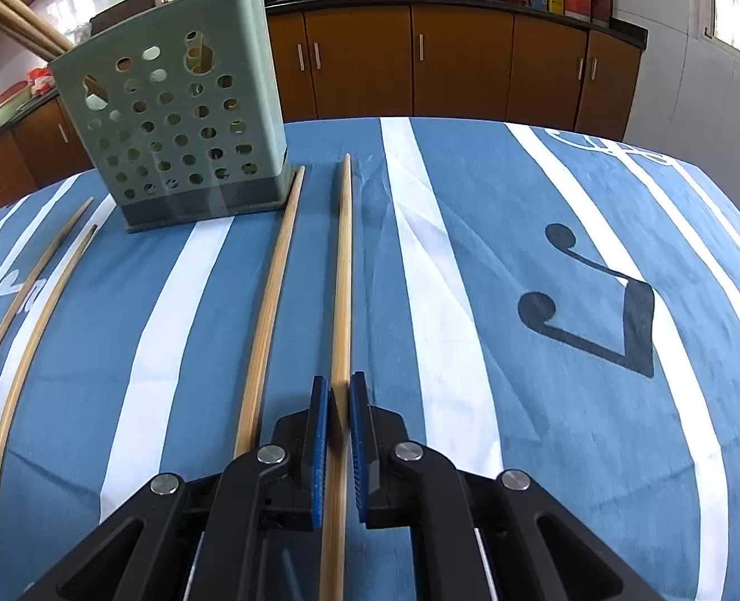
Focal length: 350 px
The surface at x=540, y=213 or the surface at x=331, y=546, farther from camera?
a) the surface at x=540, y=213
b) the surface at x=331, y=546
a

Tell me the distance from the viewpoint to the surface at x=326, y=149.
a) 15.6 in
b) 10.2 in
b

Quick one: depth of the surface at x=586, y=310?
a) 6.0 in
b) 2.9 in
a

